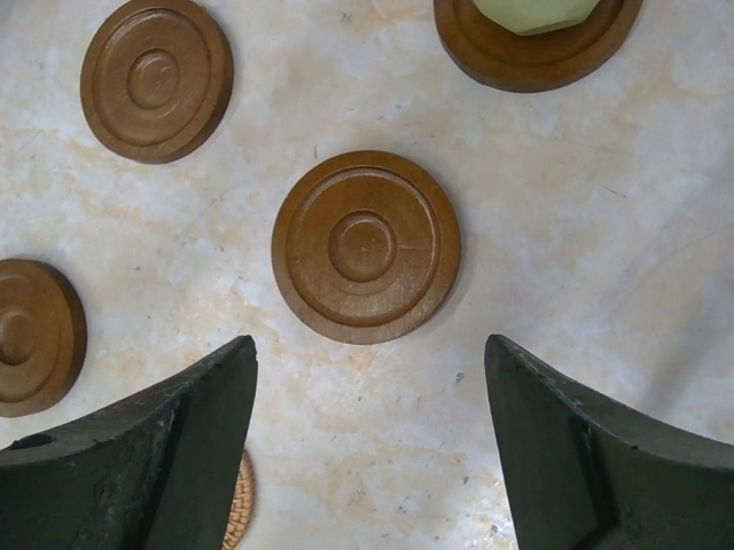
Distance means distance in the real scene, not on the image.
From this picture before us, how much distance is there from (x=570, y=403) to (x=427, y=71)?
0.786 ft

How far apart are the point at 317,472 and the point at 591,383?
0.163 meters

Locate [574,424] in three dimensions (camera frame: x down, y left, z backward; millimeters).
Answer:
(26, -36, -84)

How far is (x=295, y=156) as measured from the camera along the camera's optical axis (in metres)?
0.305

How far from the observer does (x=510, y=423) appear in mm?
121

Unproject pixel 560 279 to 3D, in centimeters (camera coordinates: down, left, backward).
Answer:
(0.2, -10.3, -26.0)

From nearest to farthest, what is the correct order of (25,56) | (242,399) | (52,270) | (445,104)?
(242,399), (445,104), (52,270), (25,56)

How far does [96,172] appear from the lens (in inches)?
13.59

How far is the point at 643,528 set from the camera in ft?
0.203

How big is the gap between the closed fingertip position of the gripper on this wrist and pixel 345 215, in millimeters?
148

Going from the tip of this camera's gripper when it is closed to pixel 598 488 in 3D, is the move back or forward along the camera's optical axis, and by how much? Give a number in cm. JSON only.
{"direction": "back", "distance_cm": 7.5}

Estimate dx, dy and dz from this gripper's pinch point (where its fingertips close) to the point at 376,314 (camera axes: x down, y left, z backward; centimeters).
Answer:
(0.0, -0.5, -12.7)

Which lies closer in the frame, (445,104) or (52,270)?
(445,104)

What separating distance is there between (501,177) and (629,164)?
0.214ft

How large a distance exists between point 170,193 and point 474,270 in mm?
203

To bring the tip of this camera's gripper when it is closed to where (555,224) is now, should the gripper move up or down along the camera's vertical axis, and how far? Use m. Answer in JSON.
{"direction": "up", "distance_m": 0.049}

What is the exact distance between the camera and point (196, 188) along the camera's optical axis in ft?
1.060

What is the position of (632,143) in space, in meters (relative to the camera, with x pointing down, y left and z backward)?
(-0.069, -0.139, -0.253)

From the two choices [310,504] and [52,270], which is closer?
[310,504]

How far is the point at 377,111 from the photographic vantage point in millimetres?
292

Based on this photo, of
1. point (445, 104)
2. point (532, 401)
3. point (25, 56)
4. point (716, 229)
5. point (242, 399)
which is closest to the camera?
point (532, 401)

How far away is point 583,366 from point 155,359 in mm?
261

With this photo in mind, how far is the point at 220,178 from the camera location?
12.54 inches

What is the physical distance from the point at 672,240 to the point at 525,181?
80 millimetres

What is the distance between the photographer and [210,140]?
322 mm

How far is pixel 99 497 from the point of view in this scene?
64mm

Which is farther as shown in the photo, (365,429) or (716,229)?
(365,429)
